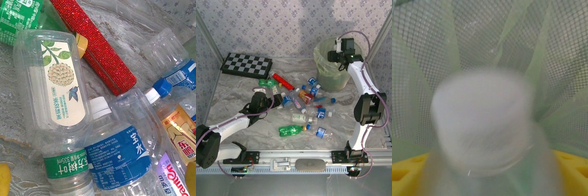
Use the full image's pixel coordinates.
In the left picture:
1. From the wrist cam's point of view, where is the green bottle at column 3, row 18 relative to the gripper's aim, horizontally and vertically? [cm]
8.5 centimetres left and 7.7 centimetres up.
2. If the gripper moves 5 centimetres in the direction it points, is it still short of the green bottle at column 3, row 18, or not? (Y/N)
Y
